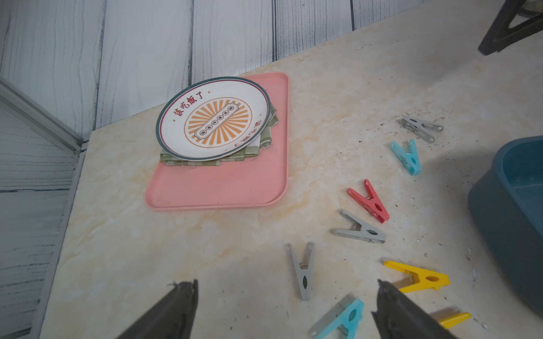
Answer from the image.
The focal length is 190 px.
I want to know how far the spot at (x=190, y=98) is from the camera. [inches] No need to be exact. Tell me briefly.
Seen from the camera, the spot at (x=190, y=98) lies at a depth of 14 in.
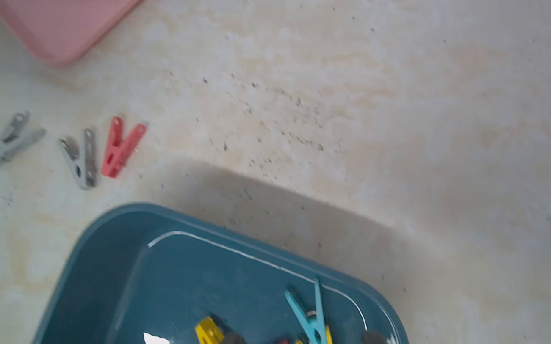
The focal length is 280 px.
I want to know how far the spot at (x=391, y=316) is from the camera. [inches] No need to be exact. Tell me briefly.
Seen from the camera, the spot at (x=391, y=316) lies at a depth of 7 in.
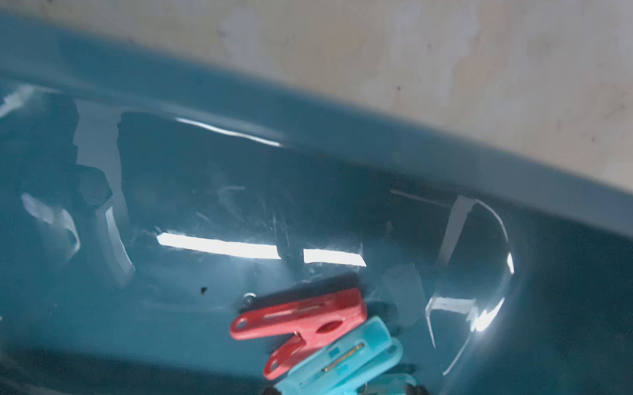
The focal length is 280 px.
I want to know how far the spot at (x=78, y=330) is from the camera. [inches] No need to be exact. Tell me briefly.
Seen from the camera, the spot at (x=78, y=330) lies at a depth of 5 in.
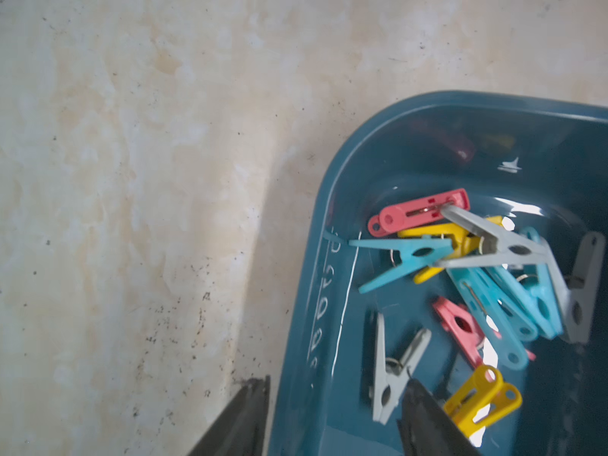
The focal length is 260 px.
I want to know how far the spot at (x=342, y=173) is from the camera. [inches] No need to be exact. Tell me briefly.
Seen from the camera, the spot at (x=342, y=173) lies at a depth of 4 in.
